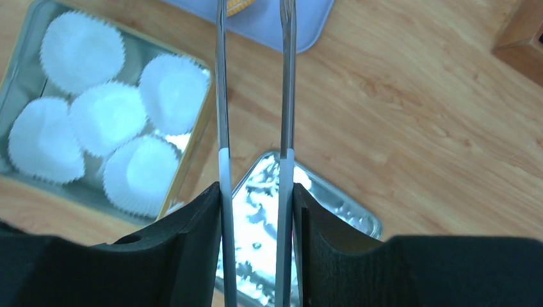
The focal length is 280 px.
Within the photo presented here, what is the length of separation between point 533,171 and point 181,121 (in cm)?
45.1

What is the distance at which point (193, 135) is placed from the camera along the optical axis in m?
0.30

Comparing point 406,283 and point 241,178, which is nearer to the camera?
point 406,283

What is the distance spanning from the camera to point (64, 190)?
1.010 feet

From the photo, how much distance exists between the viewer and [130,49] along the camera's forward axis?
0.951 feet

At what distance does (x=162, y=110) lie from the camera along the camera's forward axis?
0.30 meters

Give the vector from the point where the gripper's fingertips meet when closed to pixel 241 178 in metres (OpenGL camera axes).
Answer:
(-0.027, -0.013, -0.187)

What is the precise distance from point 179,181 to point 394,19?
0.32m

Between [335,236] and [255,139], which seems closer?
[335,236]

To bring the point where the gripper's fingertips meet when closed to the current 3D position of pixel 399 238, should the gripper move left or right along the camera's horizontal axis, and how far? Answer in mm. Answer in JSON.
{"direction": "right", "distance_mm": 22}

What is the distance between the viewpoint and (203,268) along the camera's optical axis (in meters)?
0.09

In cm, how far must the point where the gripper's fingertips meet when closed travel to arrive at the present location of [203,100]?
17.1

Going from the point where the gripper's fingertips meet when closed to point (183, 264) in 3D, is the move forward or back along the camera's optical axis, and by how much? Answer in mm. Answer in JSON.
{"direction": "back", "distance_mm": 78}

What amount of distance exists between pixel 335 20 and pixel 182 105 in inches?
7.96

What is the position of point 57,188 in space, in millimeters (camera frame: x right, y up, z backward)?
(-239, -42, -308)

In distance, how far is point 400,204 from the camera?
0.35m

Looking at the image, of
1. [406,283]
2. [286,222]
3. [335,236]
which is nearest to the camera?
[406,283]

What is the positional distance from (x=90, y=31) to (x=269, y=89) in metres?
0.20

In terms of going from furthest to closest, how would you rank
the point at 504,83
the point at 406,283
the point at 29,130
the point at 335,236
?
1. the point at 504,83
2. the point at 29,130
3. the point at 335,236
4. the point at 406,283

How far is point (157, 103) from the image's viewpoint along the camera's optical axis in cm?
29.6

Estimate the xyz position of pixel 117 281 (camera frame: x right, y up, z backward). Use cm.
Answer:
(-2.6, -2.3, -4.7)

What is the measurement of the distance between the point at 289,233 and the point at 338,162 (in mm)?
240

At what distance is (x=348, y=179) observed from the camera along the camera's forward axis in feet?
1.13

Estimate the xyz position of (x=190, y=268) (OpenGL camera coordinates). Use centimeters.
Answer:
(-2.2, -3.4, -7.9)

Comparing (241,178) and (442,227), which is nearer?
(241,178)

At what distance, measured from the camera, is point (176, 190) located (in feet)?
1.07

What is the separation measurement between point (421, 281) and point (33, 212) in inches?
16.78
